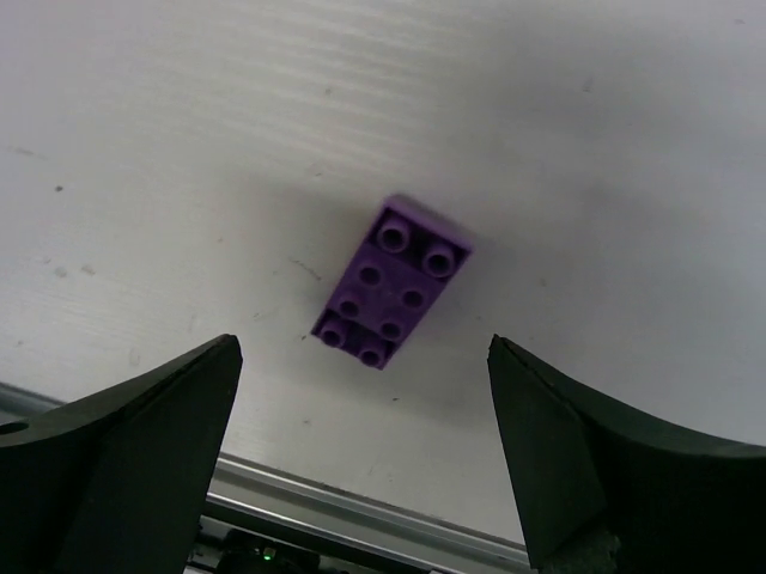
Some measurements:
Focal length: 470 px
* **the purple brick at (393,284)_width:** 1.2 inches.
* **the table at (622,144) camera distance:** 5.3 inches.
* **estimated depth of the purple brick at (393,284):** 6.0 inches.
